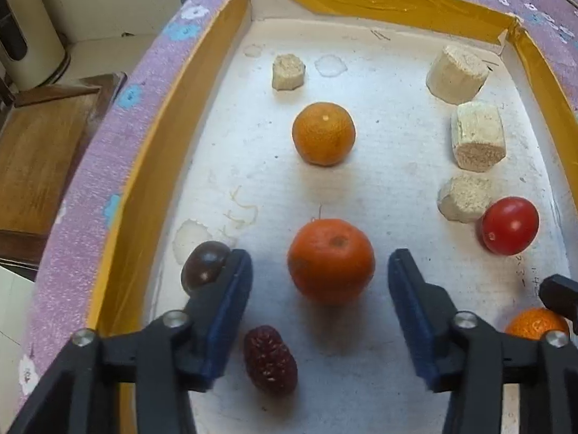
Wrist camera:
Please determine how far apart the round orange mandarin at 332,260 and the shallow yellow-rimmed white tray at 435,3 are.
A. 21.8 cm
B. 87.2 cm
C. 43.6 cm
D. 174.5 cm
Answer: A. 21.8 cm
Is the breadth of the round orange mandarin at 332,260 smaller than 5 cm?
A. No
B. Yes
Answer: B. Yes
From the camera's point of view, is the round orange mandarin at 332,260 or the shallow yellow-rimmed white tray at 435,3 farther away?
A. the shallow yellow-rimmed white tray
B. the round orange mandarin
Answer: A. the shallow yellow-rimmed white tray
